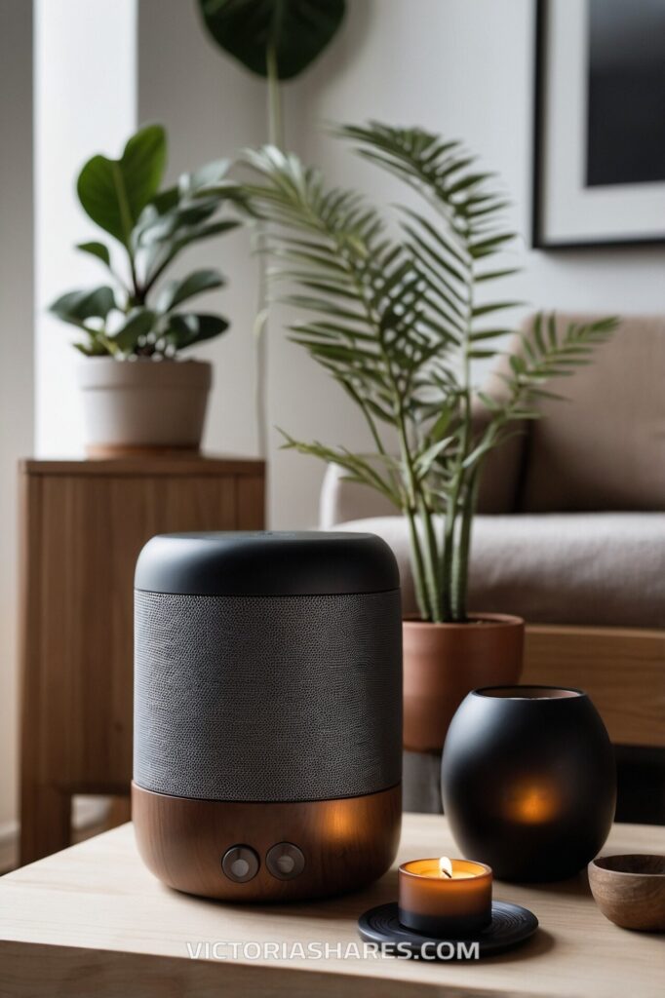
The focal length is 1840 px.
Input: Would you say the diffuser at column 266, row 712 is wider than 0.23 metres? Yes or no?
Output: No.
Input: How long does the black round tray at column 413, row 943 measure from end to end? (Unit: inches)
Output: I'd guess 3.6 inches.
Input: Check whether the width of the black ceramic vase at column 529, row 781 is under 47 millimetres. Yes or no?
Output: No.
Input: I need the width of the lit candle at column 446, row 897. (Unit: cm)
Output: Around 4.8 centimetres across.
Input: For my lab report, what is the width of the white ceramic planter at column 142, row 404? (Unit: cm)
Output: Just about 14.4 centimetres.
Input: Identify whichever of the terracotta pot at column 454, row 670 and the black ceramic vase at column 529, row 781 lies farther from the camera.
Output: The terracotta pot, I'd say.
